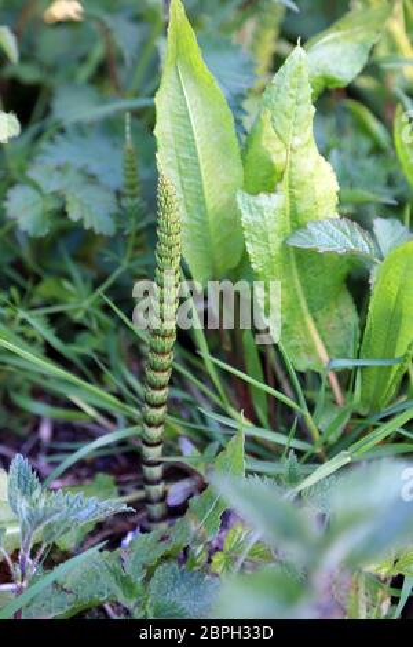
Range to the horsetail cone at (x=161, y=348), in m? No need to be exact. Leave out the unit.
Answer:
0.95
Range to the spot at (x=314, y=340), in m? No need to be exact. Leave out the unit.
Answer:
1.05
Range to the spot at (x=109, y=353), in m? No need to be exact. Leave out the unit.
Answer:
1.13
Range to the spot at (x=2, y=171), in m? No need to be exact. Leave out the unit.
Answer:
1.21
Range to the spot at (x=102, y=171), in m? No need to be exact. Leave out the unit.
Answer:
1.17
